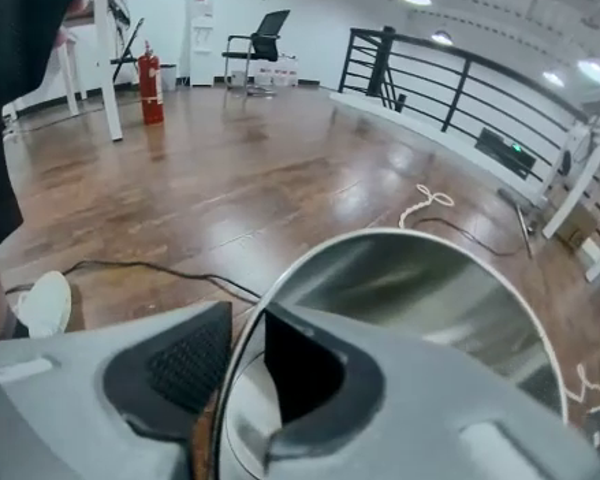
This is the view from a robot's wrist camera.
is the point at 256,78 further away than 400 centimeters from cam
a) No b) Yes

a

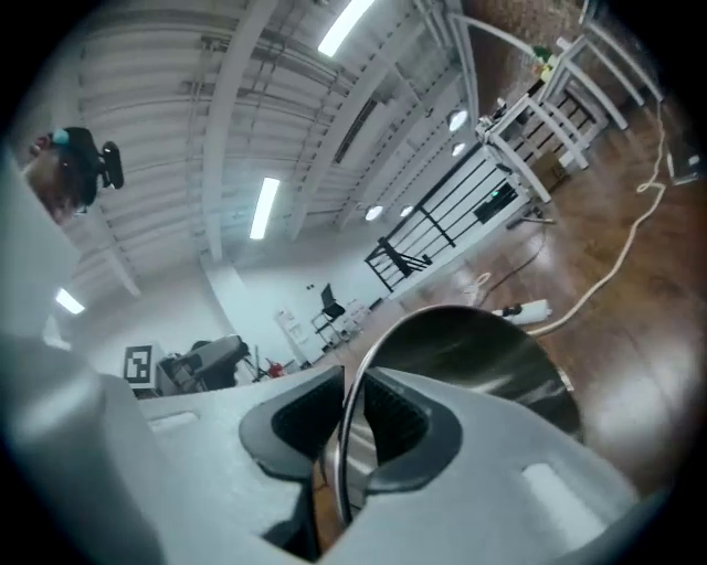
is the point at 455,295 further away than 50 centimeters from cam
a) No b) Yes

b

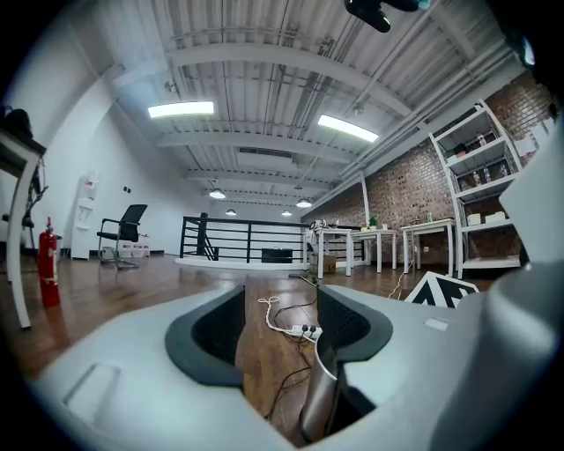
is the point at 294,168 further away than 800 centimeters from cam
a) Yes b) No

b

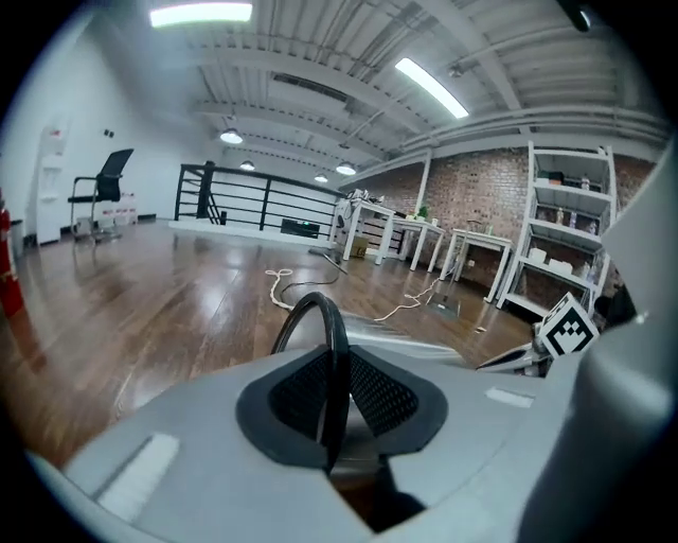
is the point at 247,265 further away than 50 centimeters from cam
a) Yes b) No

a

